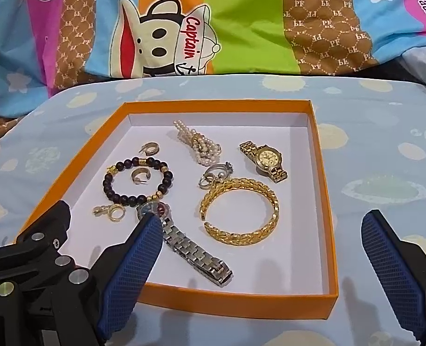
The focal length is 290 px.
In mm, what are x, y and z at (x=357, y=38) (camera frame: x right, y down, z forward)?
(231, -219, 394)

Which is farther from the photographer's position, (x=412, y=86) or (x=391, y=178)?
(x=412, y=86)

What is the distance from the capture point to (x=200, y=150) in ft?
0.87

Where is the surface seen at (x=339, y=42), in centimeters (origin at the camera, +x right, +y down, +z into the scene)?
(20.6, -21.5, 41.0)

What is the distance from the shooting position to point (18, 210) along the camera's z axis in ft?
0.78

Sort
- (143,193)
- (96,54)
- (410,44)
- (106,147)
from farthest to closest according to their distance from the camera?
(96,54), (410,44), (106,147), (143,193)

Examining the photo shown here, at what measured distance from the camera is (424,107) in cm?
29.3

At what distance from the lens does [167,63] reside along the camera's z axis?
0.49 m

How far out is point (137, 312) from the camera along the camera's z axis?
0.515ft

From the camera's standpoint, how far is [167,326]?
0.488 ft

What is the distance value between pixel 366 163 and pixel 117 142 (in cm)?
24.9

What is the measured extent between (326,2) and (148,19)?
0.33 m

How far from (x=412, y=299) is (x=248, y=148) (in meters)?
0.21

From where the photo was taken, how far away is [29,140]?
0.34 m

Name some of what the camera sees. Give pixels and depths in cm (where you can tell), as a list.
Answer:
- silver watch (195, 252): 17.8 cm
- dark bead bracelet (112, 189)
- gold watch (266, 159): 23.6 cm
- pearl strand (200, 144)
- light blue spotted cloth (424, 182): 19.9 cm
- orange tray (307, 208): 20.2 cm

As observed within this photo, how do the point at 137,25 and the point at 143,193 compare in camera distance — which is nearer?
the point at 143,193

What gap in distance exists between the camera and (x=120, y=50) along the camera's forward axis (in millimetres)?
503

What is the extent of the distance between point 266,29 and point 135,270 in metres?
0.49
